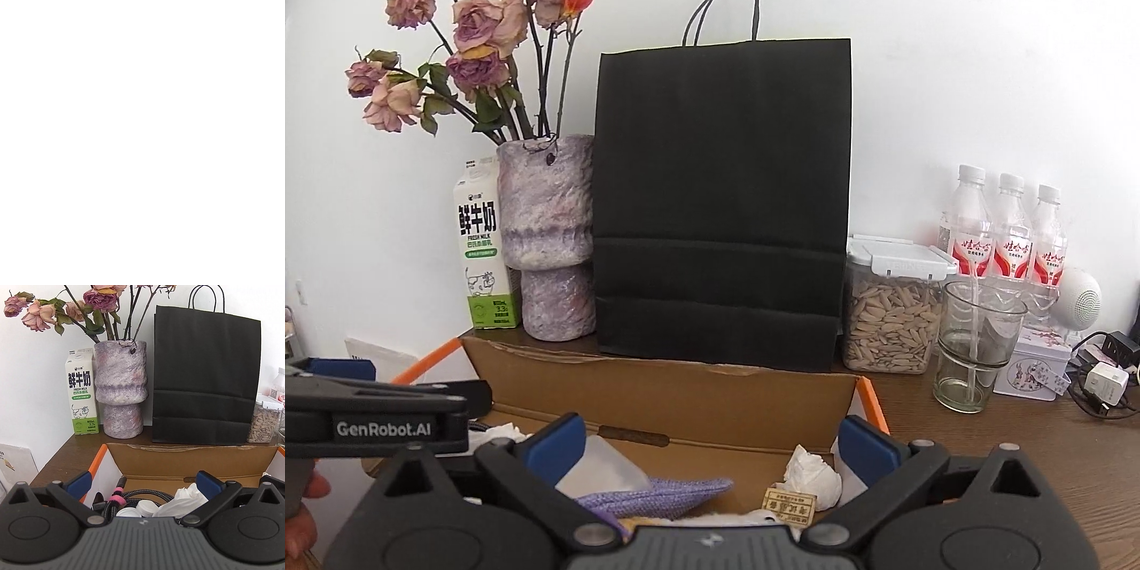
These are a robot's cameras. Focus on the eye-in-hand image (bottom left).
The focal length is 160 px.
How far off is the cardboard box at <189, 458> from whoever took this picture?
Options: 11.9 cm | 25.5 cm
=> 25.5 cm
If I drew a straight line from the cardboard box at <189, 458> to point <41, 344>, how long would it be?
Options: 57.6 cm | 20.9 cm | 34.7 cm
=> 57.6 cm
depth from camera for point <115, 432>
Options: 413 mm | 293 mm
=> 413 mm
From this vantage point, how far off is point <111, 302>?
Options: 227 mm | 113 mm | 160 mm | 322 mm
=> 227 mm
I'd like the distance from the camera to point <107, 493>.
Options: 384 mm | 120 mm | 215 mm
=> 215 mm
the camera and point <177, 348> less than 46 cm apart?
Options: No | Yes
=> Yes
